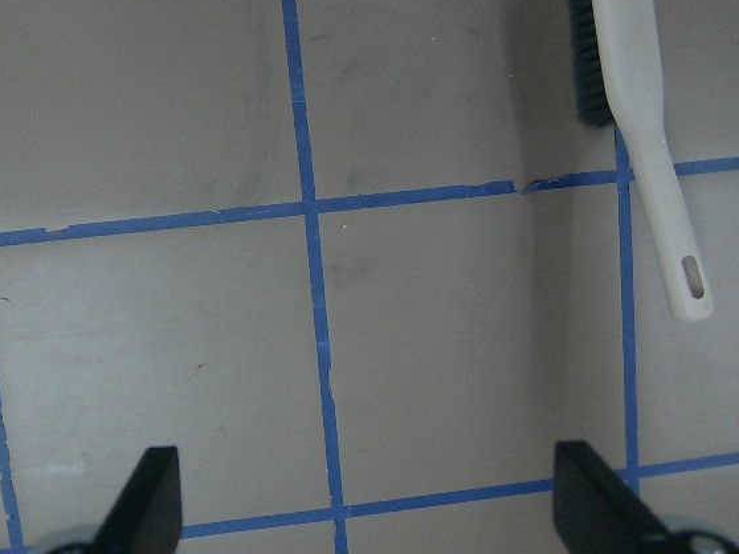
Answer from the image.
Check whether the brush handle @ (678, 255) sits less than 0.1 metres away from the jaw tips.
no

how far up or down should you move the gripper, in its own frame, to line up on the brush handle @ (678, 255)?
up by 0.025 metres

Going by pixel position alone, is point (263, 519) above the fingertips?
no

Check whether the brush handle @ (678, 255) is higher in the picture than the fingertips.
yes

